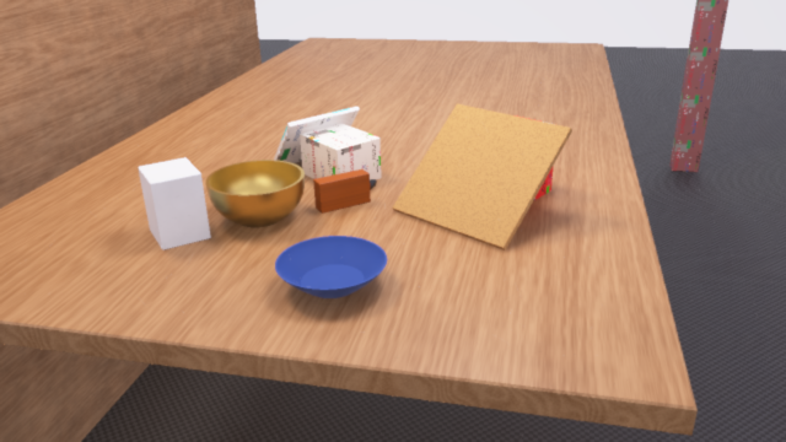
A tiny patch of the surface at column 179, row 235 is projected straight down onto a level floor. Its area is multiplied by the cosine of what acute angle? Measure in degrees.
90°
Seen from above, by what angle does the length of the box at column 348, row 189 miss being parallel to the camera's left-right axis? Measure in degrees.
29°
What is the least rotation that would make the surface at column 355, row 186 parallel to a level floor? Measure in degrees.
90°
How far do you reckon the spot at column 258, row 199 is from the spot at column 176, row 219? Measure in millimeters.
101 mm
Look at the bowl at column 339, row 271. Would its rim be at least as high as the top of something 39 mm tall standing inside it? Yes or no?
No
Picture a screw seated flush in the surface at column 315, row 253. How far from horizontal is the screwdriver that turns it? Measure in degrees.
47°
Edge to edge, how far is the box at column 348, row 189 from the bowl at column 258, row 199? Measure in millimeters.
14 mm
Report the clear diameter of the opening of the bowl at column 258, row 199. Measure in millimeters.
118 mm
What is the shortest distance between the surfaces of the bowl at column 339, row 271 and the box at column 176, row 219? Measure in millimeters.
143 mm
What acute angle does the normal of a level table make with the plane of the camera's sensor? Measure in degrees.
25°
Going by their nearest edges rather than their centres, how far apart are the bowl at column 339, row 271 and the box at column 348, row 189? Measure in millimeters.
130 mm
